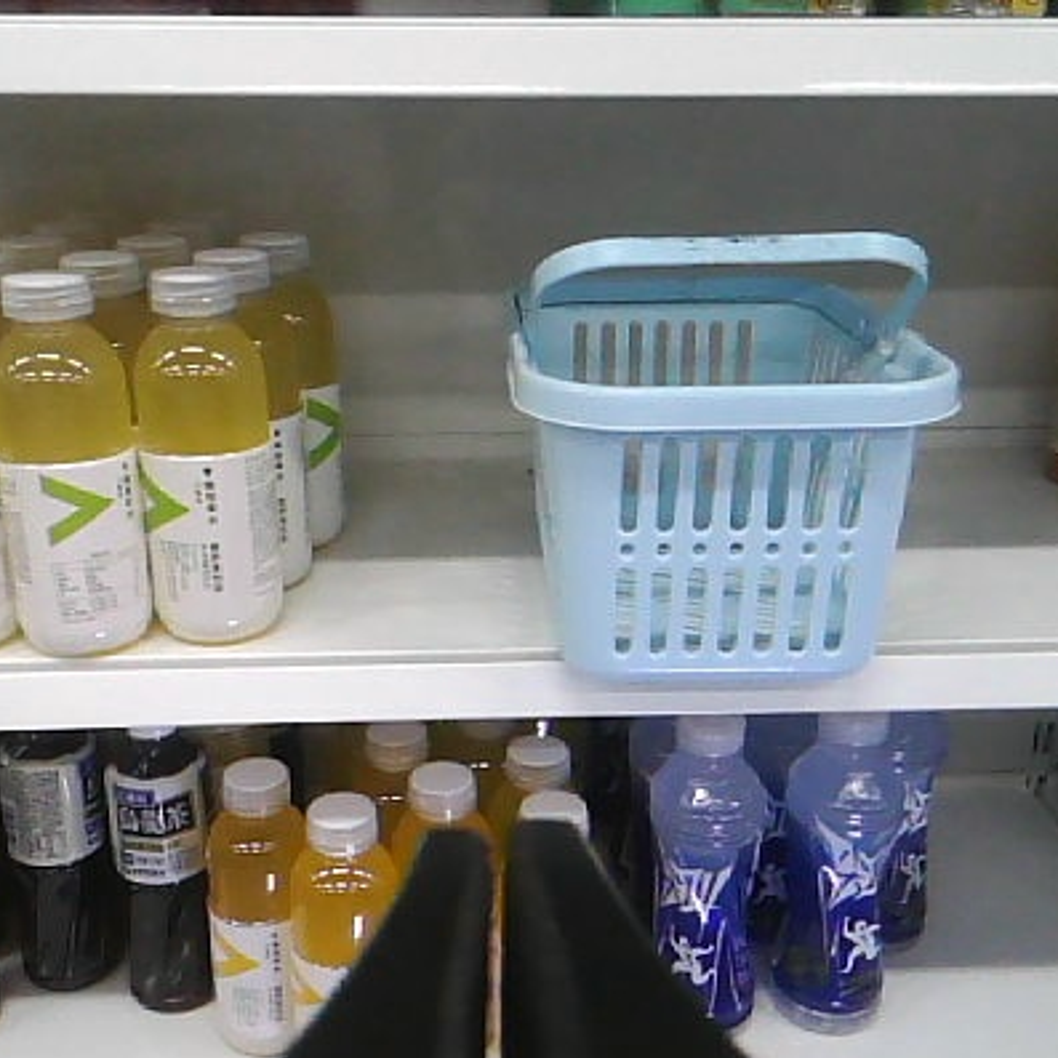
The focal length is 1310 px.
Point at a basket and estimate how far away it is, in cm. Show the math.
Pixel: (723, 547)
Edges: (536, 463), (912, 454)
Apparent span = sqrt((912 - 536)^2 + (463 - 454)^2) = 376 px
Real span ≈ 16.6 cm
Distance from the camera = focal length * real span / apparent span = 1310 * 16.6 / 376 = 57.8 cm
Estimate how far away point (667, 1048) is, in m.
0.08
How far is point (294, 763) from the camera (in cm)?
85.9
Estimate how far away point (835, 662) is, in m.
0.63
